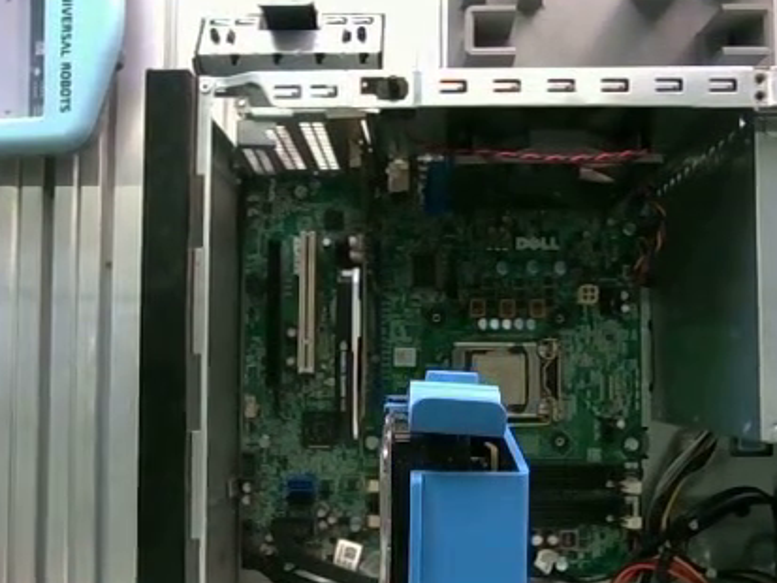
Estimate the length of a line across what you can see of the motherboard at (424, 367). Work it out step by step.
Physical size ≈ 24.3 cm
Endpoints: (244, 366), (643, 369)
Size in the image = √((643 − 244)² + (369 − 366)²) = 399 px
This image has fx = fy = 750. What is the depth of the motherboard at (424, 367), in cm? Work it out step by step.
Depth = focal length × physical size / size in the image = 750 × 24.3 / 399 = 45.7 cm
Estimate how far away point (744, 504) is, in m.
0.449
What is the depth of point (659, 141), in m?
0.340
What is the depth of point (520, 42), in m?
0.473
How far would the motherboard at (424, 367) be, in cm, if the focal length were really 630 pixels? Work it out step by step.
Depth = focal length × physical size / size in the image = 630 × 24.3 / 399 = 38.4 cm
